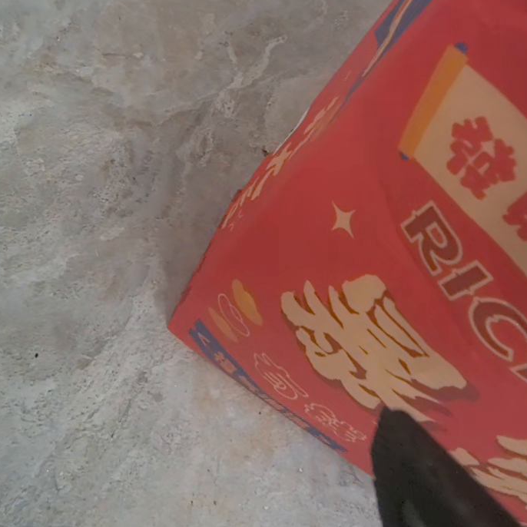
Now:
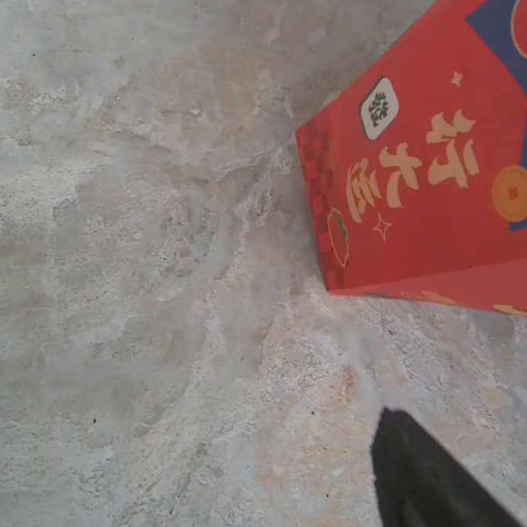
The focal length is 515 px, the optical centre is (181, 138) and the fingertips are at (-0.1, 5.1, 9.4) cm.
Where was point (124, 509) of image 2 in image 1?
[66, 435]
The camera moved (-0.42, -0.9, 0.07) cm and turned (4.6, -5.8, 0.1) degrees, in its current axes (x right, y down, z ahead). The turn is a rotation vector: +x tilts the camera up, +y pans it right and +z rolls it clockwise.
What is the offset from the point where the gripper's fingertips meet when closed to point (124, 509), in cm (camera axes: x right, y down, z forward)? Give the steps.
Match in image 1: (66, 435)
Lens distortion: small, but non-square pixels can throw off triangulation
Depth by eye ≈ 26.5 cm
Right of the camera ≈ -2.9 cm
Down from the camera ≈ 17.8 cm
From the fingertips = (right, down, depth) - fingertips = (-2.9, 17.8, 26.5) - (-0.1, 5.1, 9.4) = (-2.8, 12.7, 17.1) cm
Would closing now pinch that exact spot? no
